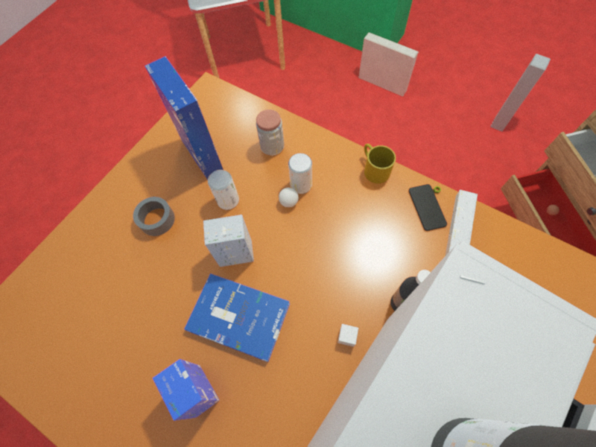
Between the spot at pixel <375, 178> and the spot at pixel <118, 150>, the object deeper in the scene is the spot at pixel <118, 150>.
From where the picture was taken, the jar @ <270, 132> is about 111.2 centimeters away.
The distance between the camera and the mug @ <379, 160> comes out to 118.4 centimeters.
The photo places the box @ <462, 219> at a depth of 106.2 centimeters.
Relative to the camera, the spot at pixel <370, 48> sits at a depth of 194.4 centimeters.
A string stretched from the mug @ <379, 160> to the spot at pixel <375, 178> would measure 7.9 centimeters.
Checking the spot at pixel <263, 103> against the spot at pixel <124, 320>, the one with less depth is the spot at pixel <124, 320>.
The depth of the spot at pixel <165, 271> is 106.5 centimeters.
